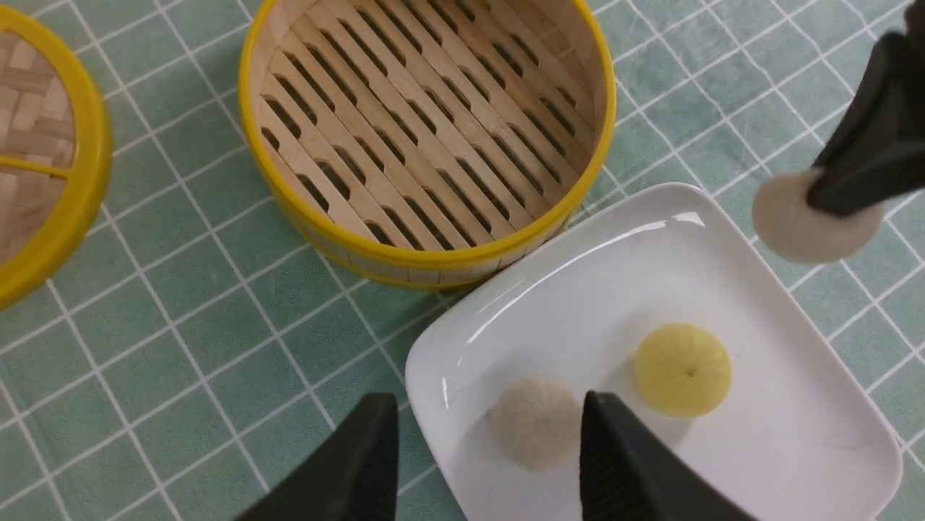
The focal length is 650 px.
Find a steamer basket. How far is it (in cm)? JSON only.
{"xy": [428, 106], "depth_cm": 42.4}
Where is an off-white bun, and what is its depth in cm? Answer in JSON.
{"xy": [535, 417], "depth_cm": 35.8}
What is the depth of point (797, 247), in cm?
32.0
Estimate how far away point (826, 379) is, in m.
0.411
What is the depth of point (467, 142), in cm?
41.8
